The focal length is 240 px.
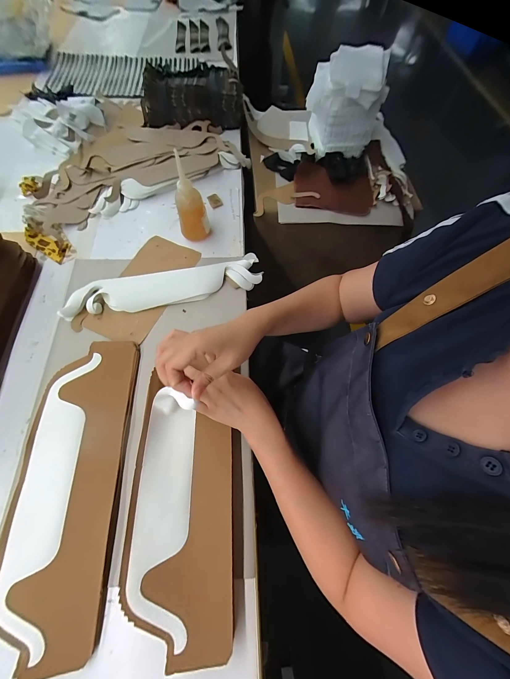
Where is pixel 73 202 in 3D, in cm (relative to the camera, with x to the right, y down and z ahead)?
(-42.2, -31.8, 56.9)

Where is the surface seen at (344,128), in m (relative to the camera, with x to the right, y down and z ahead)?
(0.237, -0.558, 0.647)

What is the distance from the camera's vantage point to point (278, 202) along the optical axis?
0.64 meters

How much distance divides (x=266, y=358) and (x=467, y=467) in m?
0.43

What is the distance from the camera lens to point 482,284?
198 mm

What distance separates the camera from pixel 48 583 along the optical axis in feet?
1.03

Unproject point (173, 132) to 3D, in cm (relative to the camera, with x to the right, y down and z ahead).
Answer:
(-22.0, -55.6, 65.8)

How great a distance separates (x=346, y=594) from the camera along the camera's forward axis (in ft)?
0.89

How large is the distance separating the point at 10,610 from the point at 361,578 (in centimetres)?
42.1

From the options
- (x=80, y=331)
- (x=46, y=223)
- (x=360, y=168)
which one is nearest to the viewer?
(x=80, y=331)

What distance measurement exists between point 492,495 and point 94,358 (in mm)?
513

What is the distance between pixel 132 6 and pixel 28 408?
166.1 cm

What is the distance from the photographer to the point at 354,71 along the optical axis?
2.005 feet

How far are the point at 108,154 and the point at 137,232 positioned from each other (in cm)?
25.3

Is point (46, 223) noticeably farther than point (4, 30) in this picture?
No

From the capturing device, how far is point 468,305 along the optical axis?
202 mm

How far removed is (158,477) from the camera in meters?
0.35

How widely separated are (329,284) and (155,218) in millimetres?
431

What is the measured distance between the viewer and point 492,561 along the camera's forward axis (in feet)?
0.49

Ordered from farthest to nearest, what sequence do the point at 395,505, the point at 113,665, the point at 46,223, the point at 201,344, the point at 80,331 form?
the point at 46,223, the point at 80,331, the point at 113,665, the point at 201,344, the point at 395,505

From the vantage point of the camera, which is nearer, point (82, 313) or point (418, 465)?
point (418, 465)

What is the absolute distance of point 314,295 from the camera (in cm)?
38.3

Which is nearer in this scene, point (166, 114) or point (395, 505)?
point (395, 505)
